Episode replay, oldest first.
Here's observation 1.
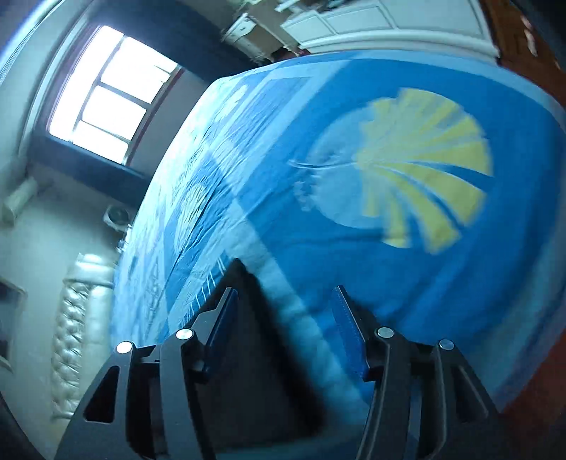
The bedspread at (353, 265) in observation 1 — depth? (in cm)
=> roughly 11.0cm
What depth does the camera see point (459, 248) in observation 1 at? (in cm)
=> roughly 7.4cm
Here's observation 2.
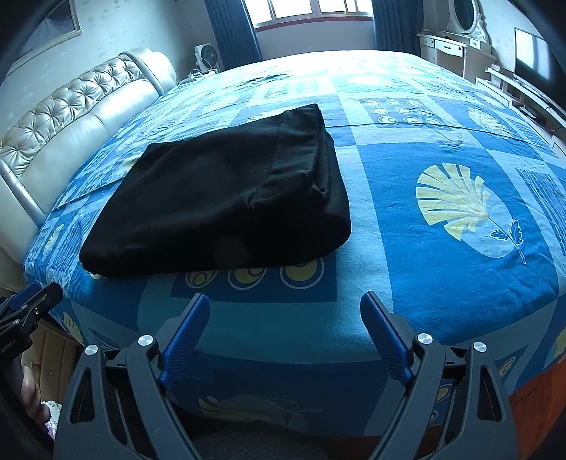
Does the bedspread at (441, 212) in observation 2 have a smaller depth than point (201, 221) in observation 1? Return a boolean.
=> true
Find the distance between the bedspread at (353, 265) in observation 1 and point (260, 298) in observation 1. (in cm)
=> roughly 7.4cm
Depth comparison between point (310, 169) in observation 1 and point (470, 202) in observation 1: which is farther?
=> point (310, 169) in observation 1
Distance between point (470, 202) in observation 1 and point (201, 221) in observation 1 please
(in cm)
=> roughly 28.7cm
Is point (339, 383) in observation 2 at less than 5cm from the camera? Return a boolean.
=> false
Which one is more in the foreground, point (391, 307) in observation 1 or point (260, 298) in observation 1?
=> point (391, 307) in observation 1
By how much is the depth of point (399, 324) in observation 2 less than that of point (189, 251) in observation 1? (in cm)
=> 19.6cm
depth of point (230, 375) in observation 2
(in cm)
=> roughly 12.3cm
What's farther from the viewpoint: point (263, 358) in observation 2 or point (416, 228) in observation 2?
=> point (416, 228) in observation 2
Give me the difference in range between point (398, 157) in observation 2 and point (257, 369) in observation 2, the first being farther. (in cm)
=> roughly 9.3cm
